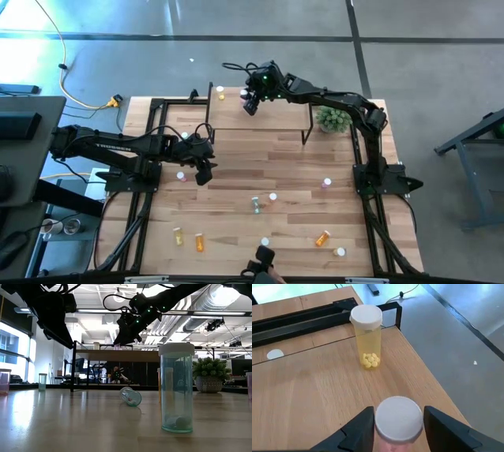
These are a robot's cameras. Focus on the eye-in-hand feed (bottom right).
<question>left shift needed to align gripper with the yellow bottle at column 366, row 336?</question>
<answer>Yes</answer>
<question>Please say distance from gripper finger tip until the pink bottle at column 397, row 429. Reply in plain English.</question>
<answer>The separation between the fingertips and the pink bottle at column 397, row 429 measures 18 mm.</answer>
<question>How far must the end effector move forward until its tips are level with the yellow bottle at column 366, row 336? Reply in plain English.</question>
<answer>Only counting the approach direction, the yellow bottle at column 366, row 336 is forward of the fingertip plane by 68 mm.</answer>
